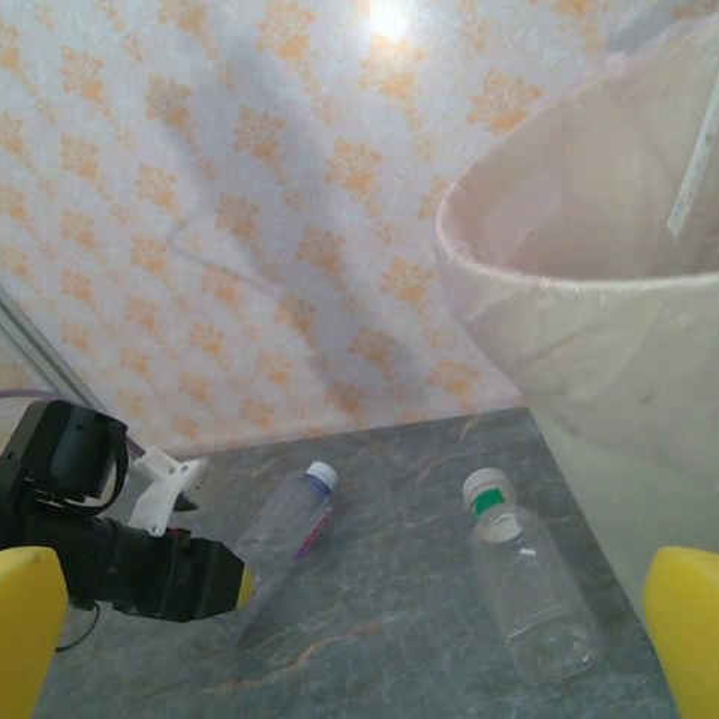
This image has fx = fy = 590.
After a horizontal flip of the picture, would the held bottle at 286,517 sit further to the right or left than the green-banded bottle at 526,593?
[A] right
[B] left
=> [A] right
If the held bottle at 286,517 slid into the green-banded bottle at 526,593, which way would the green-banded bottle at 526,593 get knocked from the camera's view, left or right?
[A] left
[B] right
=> [B] right
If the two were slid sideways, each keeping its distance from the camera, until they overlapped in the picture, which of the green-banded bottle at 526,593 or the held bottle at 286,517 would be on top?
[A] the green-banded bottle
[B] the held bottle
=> [A] the green-banded bottle
